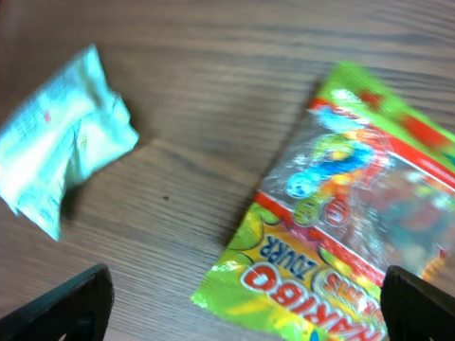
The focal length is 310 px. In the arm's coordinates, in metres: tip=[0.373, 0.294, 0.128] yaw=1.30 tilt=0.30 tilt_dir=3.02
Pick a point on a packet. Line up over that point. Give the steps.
Packet: pixel (68, 133)
Where the gripper would land: (253, 200)
Gap right in the image ~ -0.117 m
Gap up in the image ~ 0.043 m
Image right, in the arm's axes = (cos(yaw), sin(yaw)) = (cos(1.30), sin(1.30)) = (0.267, 0.964)
Image up, in the arm's axes = (-sin(yaw), cos(yaw)) = (-0.964, 0.267)
Move = gap right * image right + gap up * image up = -0.117 * (0.267, 0.964) + 0.043 * (-0.964, 0.267) = (-0.073, -0.101) m
Target = tip + move = (0.373, 0.294) + (-0.073, -0.101) = (0.300, 0.193) m
Distance to move = sqrt((-0.073)**2 + (-0.101)**2) = 0.125 m
Lined up before the move (within 0.02 m)? 0.125 >= 0.02, so no
